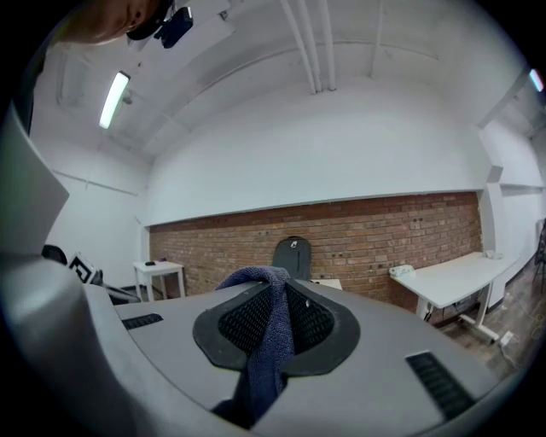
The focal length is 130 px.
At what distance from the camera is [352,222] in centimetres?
99.9

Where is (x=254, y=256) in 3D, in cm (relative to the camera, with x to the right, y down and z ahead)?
(-24.1, 39.6, 125.7)

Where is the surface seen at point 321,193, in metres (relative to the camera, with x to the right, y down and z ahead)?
(0.335, -0.188, 0.980)

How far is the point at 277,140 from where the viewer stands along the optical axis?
1.17m

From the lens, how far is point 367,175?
870 millimetres

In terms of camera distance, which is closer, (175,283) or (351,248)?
(351,248)

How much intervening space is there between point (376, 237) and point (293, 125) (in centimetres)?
130.1

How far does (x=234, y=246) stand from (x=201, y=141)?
1.65m

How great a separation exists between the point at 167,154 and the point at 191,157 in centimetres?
114.5

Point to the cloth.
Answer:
(270, 329)

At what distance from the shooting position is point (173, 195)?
1706mm

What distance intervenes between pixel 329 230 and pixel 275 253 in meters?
0.50

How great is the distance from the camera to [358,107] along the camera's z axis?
3.041ft

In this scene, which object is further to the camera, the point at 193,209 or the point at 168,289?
the point at 168,289

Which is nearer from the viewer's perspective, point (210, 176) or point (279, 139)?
point (279, 139)

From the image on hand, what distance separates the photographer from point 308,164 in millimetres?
1037

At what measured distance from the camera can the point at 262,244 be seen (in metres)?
1.25

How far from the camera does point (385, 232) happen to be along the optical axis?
89.0cm
